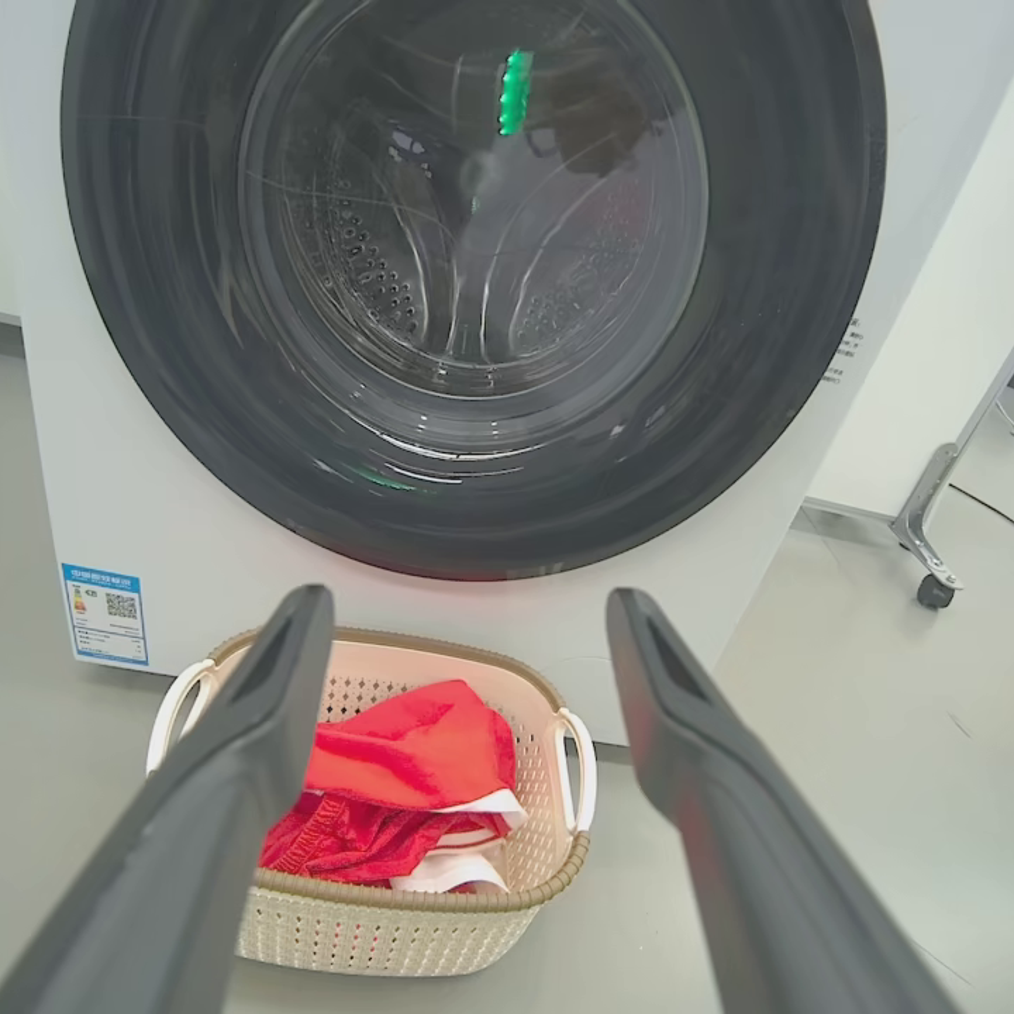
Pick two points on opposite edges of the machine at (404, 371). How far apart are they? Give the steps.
Real span ≈ 60.0 cm
Endpoints: (30, 371), (862, 371)
Apparent span = 862 - 30 = 832 px
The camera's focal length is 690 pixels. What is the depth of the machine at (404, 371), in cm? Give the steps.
Depth = focal length * real span / apparent span = 690 * 60.0 / 832 = 49.8 cm
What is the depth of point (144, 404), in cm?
50.7
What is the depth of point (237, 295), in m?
0.461
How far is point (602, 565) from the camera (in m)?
0.568
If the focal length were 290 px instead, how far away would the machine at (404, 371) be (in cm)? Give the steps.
Depth = focal length * real span / apparent span = 290 * 60.0 / 832 = 20.9 cm
